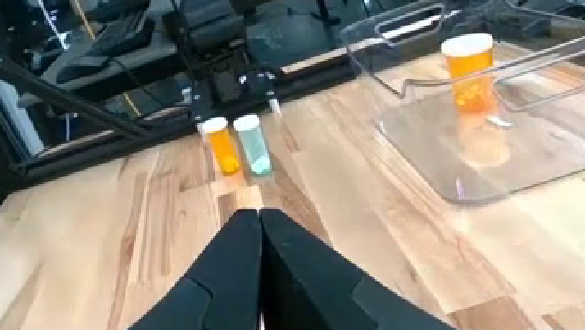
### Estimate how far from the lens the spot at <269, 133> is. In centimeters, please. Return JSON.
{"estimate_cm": 65.3}

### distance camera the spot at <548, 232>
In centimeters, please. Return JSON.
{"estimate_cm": 36.7}

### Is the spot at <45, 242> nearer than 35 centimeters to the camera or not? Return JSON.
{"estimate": false}

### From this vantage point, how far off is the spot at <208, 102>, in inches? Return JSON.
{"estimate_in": 29.5}

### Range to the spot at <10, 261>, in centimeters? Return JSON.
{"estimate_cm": 52.9}

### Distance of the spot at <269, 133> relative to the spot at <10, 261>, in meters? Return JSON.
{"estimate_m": 0.326}

